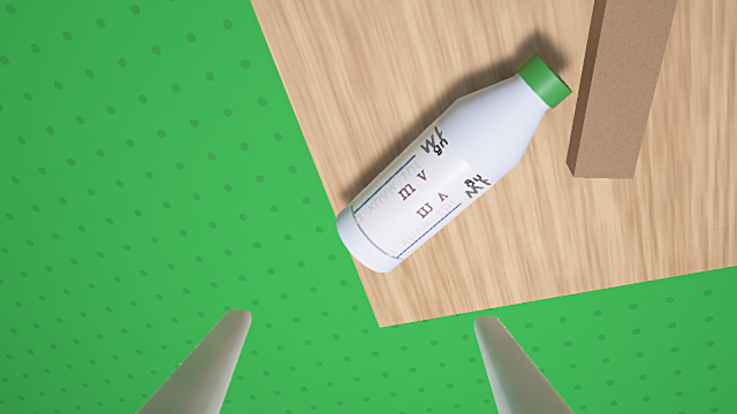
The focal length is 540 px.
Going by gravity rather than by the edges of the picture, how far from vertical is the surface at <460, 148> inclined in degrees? 63°
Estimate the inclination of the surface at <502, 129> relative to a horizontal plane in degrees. 24°
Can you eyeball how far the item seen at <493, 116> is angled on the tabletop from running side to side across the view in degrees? 49°
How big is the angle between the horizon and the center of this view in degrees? 59°
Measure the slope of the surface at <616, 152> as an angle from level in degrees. 0°
